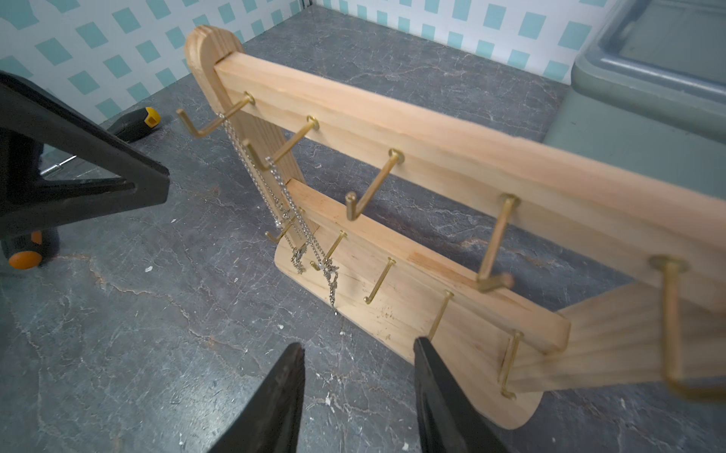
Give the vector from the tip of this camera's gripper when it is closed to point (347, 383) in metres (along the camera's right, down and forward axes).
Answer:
(-0.008, 0.078, 0.117)

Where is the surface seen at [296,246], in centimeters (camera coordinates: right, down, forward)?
(-5.4, 2.2, 22.7)

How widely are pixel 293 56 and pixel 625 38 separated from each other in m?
0.487

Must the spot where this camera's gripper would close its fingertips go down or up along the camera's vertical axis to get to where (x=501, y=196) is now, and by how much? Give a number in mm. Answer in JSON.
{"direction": "up", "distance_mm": 58}

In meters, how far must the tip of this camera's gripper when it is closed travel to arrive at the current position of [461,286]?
0.086

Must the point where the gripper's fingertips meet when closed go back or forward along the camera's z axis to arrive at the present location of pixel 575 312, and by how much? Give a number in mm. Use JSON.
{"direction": "forward", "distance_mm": 45}

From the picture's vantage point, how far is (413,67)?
441 millimetres

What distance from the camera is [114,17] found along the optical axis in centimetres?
45.4

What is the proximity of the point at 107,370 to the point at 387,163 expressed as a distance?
1.041 feet

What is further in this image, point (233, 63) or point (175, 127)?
point (175, 127)

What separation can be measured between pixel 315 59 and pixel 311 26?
14.0 cm

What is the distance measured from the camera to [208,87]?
12.7cm

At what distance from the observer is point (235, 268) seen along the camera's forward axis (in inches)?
10.91

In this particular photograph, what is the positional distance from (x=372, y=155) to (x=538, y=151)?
0.059 m

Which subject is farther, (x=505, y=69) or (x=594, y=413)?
(x=505, y=69)

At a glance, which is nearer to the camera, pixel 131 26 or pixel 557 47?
pixel 557 47

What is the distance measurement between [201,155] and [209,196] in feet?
0.278

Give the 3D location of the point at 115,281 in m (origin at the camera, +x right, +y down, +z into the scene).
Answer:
(-0.270, 0.065, 0.283)

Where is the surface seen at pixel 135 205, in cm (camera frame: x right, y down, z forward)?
(-13.0, -0.8, 14.8)

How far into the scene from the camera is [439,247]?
0.880ft

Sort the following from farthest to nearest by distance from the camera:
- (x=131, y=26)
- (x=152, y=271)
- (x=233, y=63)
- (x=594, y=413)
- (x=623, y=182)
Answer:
(x=131, y=26) → (x=152, y=271) → (x=594, y=413) → (x=233, y=63) → (x=623, y=182)

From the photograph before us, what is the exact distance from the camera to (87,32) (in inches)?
17.30

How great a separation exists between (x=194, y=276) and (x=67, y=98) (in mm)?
474

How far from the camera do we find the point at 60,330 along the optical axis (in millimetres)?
259

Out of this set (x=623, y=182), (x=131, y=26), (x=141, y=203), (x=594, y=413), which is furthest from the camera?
(x=131, y=26)

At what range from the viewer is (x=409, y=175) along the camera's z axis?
104 millimetres

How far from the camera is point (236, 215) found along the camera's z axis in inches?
12.39
